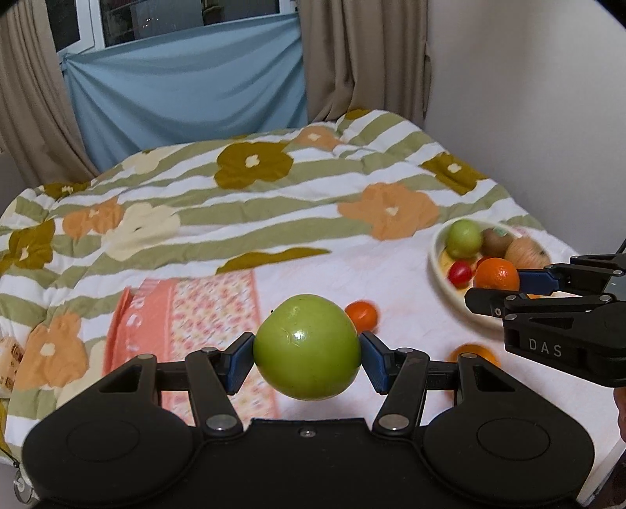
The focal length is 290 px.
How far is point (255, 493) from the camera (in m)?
0.041
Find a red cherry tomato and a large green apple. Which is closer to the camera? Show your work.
Red cherry tomato: pixel (459, 274), depth ≈ 32.4 cm
Large green apple: pixel (307, 347), depth ≈ 12.4 cm
Depths: 12.4 < 32.4
Closer: large green apple
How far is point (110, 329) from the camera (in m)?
0.278
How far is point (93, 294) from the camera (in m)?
0.608
